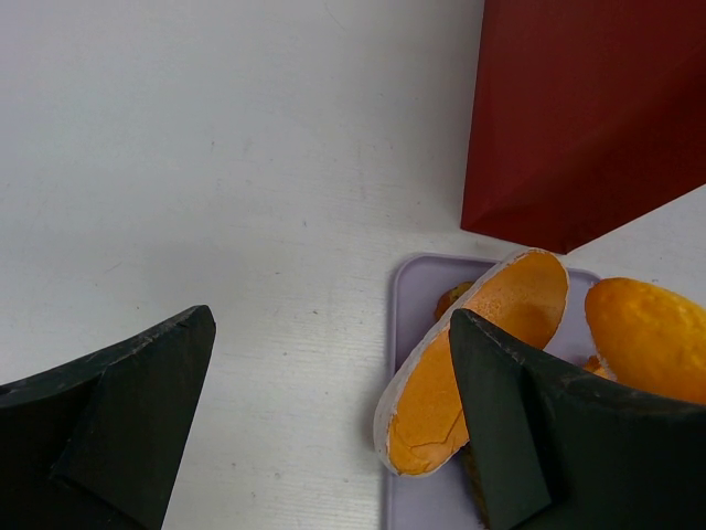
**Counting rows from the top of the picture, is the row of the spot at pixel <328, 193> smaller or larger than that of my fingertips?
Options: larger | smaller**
smaller

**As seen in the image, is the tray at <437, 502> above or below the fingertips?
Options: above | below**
below

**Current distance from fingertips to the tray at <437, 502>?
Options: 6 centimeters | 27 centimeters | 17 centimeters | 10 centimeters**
27 centimeters

